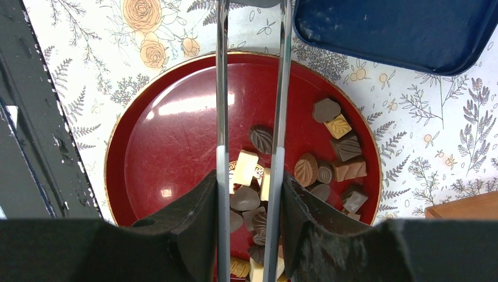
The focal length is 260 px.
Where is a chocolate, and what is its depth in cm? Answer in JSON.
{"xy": [260, 132], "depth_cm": 26.5}
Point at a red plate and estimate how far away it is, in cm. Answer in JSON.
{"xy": [161, 155], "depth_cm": 29.0}
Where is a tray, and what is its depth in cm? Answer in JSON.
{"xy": [426, 35], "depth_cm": 24.6}
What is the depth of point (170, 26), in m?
0.250
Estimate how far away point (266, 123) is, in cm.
27.5
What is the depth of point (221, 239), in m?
0.117
